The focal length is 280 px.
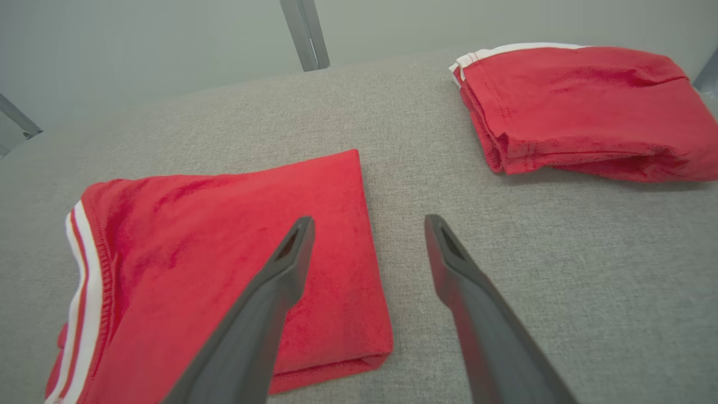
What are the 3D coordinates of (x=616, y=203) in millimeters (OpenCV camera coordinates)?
(174, 1, 181)

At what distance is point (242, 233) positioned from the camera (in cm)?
17.9

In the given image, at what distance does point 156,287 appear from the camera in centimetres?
17.2

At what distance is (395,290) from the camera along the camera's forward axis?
17.2 cm

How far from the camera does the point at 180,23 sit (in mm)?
594

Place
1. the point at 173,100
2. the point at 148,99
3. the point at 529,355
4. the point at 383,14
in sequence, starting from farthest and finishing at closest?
1. the point at 148,99
2. the point at 383,14
3. the point at 173,100
4. the point at 529,355

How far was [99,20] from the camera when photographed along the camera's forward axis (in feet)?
1.92

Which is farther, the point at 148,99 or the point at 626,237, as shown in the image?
the point at 148,99

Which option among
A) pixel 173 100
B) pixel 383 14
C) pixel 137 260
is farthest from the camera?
pixel 383 14

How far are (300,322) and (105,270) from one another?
136mm

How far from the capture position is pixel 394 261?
183 mm

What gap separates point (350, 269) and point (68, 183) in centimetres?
37.2

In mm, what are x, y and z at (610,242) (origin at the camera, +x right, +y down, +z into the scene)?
(157, 25, 168)

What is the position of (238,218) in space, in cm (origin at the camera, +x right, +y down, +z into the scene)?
(-8.1, 1.1, 18.4)

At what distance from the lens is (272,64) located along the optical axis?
66.6cm

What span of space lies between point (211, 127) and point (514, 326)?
0.35 metres

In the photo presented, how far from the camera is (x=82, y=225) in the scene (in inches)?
7.17

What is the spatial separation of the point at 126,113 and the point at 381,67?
0.38m

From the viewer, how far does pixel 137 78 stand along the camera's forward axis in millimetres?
696

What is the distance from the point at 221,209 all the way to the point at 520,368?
18.7 cm

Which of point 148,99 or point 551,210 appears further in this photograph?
point 148,99

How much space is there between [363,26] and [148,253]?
0.61 m

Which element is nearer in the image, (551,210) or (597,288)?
(597,288)
